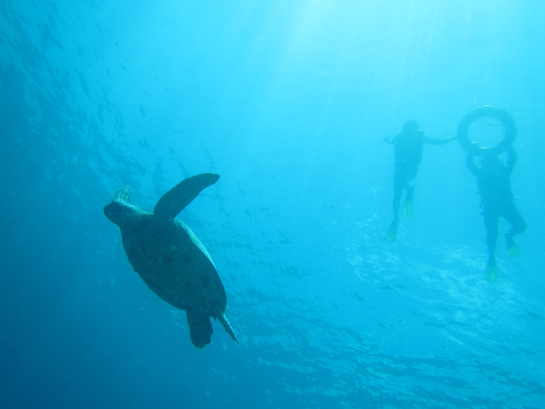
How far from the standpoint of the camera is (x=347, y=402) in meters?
18.6

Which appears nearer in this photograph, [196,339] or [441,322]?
[196,339]

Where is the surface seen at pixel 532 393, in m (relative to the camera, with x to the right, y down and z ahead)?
(15.16, 11.01, 14.86)

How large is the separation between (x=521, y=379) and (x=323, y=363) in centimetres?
1126

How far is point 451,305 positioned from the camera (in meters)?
14.0

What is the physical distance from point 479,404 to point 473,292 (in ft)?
26.3

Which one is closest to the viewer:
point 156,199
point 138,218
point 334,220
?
point 138,218

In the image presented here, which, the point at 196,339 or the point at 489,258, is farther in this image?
the point at 489,258

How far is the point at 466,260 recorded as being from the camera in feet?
42.7

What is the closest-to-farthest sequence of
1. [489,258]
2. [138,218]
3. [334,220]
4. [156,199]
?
[138,218]
[489,258]
[334,220]
[156,199]

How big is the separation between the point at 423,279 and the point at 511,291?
13.3 feet

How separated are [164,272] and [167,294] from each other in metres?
0.54

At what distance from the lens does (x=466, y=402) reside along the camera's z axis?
15586 mm

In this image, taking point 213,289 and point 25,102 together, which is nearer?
point 213,289

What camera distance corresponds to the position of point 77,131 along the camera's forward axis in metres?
16.0

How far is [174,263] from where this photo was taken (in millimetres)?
4230

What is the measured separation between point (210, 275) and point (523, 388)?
21015 mm

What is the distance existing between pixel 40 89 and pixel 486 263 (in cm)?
2639

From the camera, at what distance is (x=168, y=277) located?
14.4 ft

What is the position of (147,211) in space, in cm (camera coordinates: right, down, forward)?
(-228, 13, 467)

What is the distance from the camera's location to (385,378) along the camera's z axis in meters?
16.9

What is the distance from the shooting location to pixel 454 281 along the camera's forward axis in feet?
44.1

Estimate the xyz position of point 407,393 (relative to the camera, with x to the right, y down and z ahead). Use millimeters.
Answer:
(8757, 12225, 16547)
